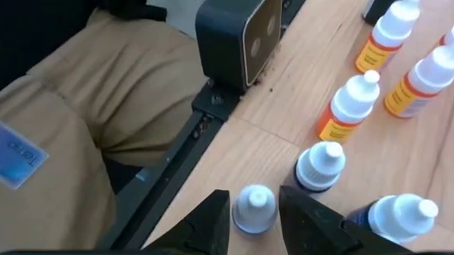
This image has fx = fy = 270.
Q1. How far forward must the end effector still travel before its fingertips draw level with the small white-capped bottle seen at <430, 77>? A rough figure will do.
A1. approx. 3 cm

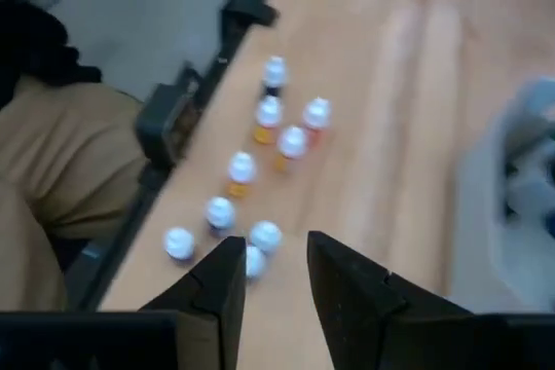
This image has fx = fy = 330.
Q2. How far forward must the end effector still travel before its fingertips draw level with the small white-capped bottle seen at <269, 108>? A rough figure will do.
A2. approx. 17 cm

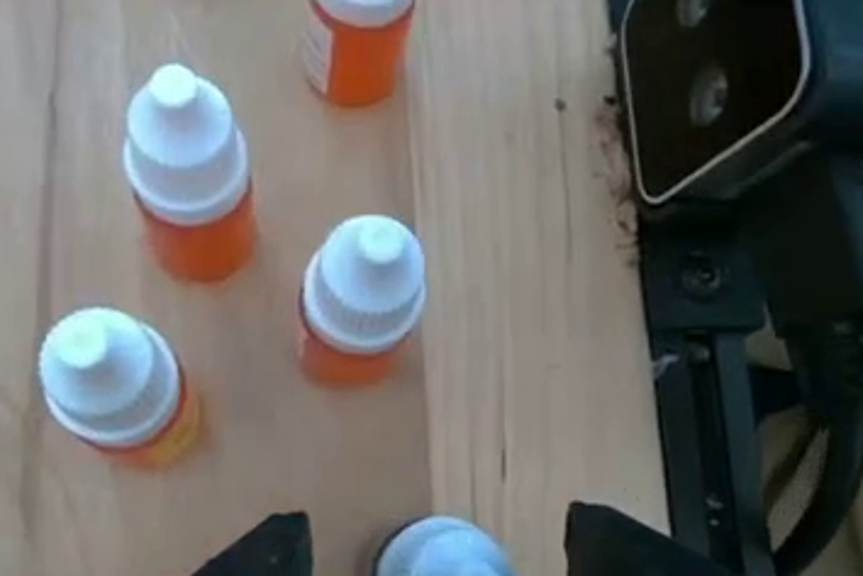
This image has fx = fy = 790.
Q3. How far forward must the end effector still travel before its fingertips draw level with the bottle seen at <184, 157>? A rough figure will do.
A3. approx. 1 cm

